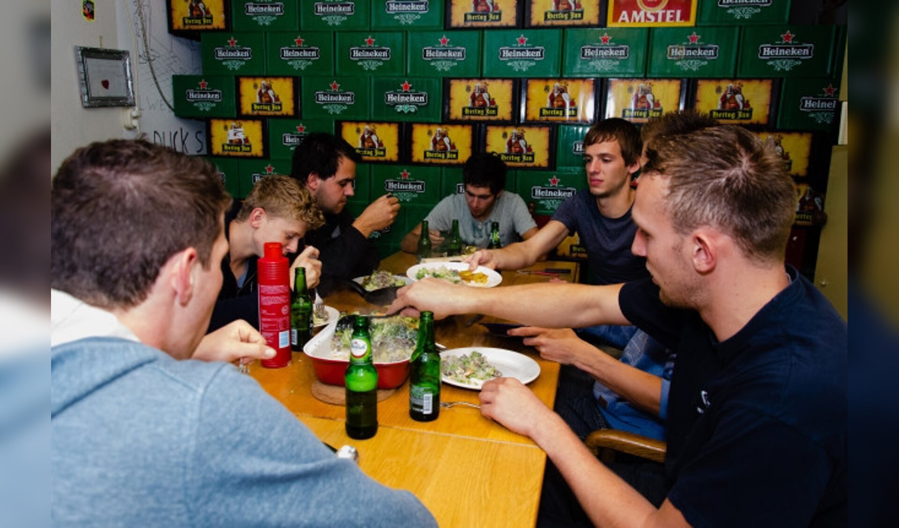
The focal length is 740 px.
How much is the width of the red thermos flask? 0.07 m
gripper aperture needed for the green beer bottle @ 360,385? 0.06 m
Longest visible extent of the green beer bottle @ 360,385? 0.23 m
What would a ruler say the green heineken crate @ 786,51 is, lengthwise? 0.39 m
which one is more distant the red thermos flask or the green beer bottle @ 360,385 the red thermos flask
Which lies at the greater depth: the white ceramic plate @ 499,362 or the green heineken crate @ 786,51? the green heineken crate
